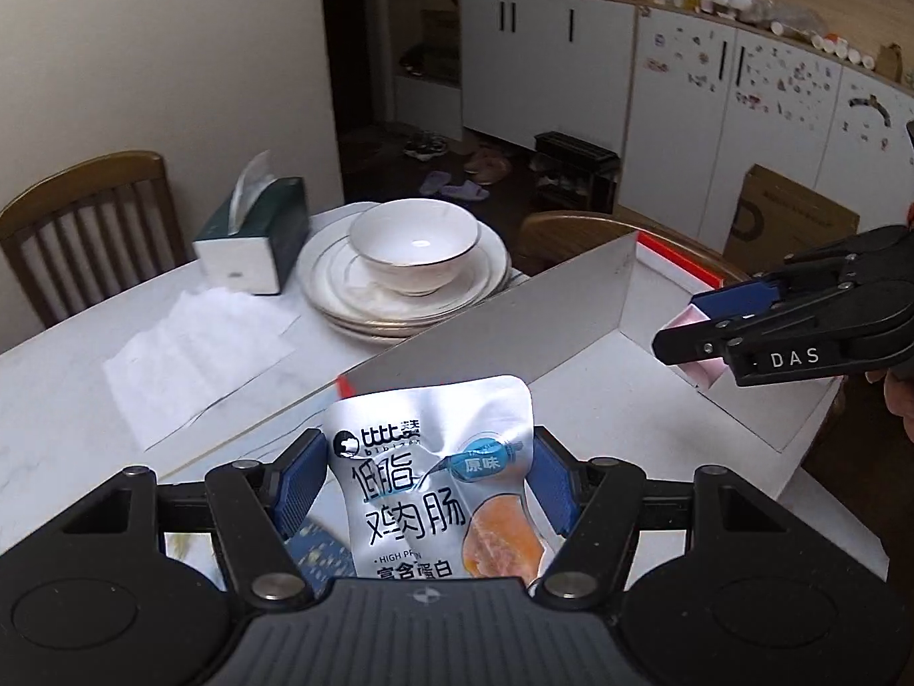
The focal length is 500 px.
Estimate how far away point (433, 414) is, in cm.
14.7
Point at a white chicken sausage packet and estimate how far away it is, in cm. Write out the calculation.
Position in the image: (432, 465)
Endpoints: (344, 498), (524, 479)
Apparent size = √((524 − 344)² + (498 − 479)²) = 181 px
Real size ≈ 5.3 cm
Depth = focal length × real size / apparent size = 500 × 5.3 / 181 = 14.6 cm
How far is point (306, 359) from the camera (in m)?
0.442
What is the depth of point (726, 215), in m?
1.619
